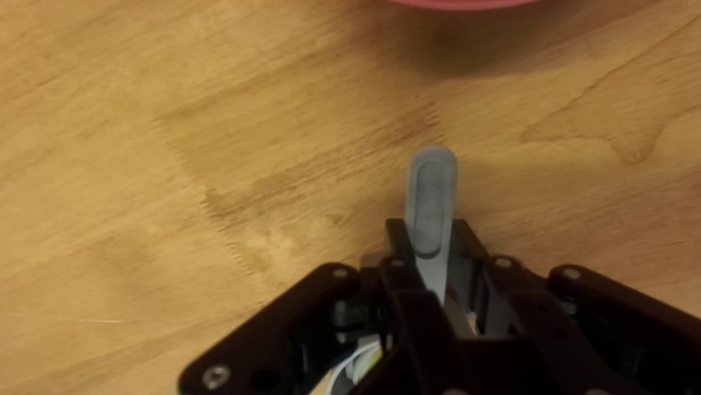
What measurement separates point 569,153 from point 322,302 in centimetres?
15.7

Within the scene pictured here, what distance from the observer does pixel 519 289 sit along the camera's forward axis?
0.353ft

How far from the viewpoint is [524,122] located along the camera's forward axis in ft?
0.637

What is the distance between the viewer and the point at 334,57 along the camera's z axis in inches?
7.31

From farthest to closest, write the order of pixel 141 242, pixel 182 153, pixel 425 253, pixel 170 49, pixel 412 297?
pixel 141 242 > pixel 182 153 > pixel 170 49 > pixel 425 253 > pixel 412 297

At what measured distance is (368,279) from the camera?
0.127 m

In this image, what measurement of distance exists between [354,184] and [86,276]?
174 mm

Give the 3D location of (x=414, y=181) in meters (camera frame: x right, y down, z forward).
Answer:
(0.024, -0.007, 0.156)

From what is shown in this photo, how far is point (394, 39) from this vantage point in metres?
0.181

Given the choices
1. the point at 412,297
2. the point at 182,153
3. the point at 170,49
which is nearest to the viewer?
the point at 412,297

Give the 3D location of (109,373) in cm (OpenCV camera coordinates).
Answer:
(-16.7, 11.9, 27.7)

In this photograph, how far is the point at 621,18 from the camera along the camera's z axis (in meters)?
0.174

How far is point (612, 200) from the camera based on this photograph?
210mm

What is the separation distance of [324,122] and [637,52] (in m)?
0.145

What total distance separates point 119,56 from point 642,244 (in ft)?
0.935

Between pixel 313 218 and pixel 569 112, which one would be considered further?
pixel 313 218

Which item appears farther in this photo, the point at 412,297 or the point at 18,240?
the point at 18,240

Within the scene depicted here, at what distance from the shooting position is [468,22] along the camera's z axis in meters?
0.177

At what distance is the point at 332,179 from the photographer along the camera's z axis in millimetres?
210

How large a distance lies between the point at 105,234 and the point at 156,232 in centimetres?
3.0

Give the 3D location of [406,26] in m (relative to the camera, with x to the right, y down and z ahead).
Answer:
(0.024, -0.077, 0.179)

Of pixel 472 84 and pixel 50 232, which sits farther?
pixel 50 232

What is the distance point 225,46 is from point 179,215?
9.5cm
